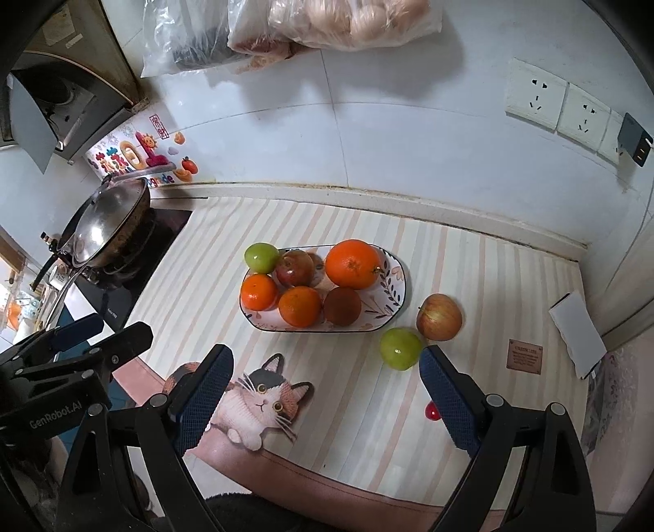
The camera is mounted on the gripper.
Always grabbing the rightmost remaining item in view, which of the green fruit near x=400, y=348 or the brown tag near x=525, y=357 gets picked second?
the green fruit
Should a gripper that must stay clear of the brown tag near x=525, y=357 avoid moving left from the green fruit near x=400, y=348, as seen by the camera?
no
